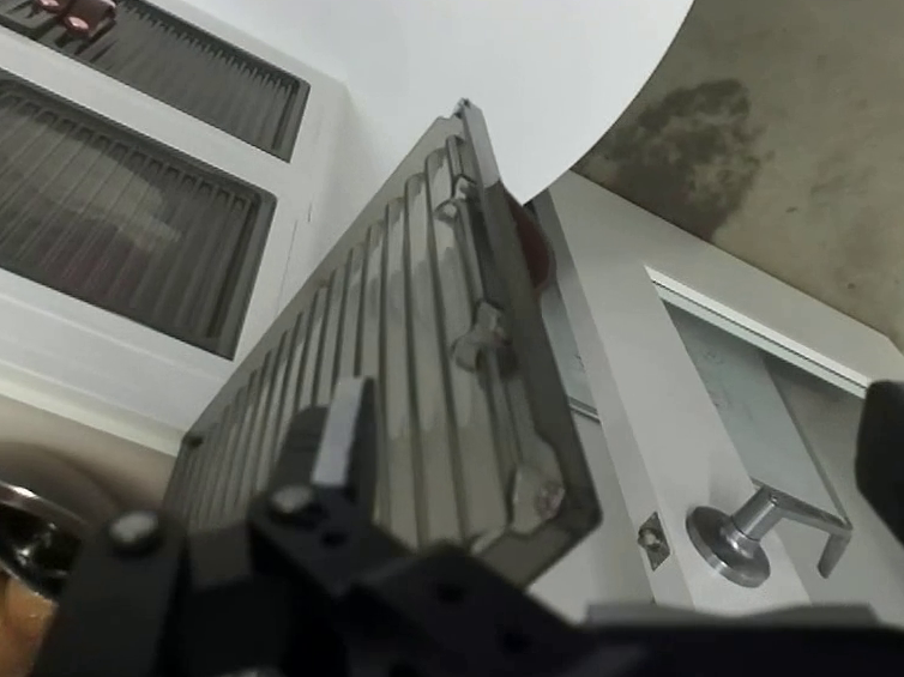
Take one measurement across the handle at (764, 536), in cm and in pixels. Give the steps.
Physical span ≈ 9.4 cm
Edges: (742, 585), (785, 493)
Span in the image = √((785 − 742)² + (585 − 493)²) = 102 px
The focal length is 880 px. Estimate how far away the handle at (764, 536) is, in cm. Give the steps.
Depth = focal length × physical span ÷ span in the image = 880 × 9.4 ÷ 102 = 81.1 cm
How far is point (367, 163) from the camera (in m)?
0.905
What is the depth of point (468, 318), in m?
0.203
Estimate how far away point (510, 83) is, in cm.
86.4
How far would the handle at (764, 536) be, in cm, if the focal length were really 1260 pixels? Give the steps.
Depth = focal length × physical span ÷ span in the image = 1260 × 9.4 ÷ 102 = 116.1 cm
